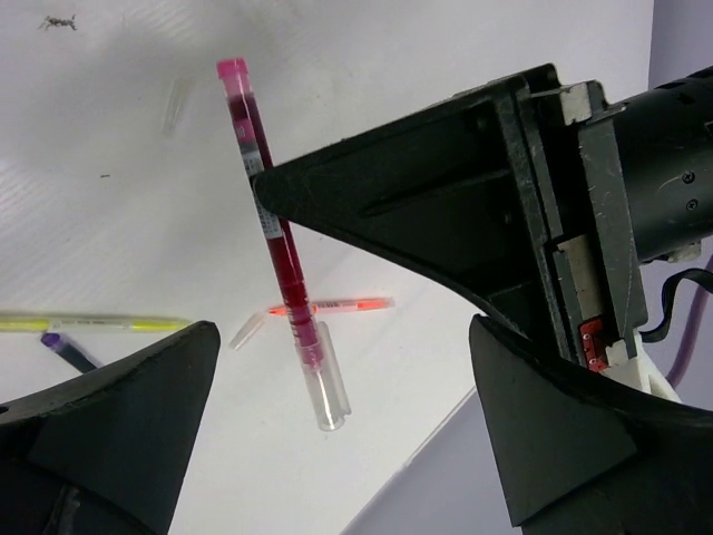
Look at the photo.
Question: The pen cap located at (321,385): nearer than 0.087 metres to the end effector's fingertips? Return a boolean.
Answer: True

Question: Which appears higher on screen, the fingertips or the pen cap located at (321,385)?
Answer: The fingertips

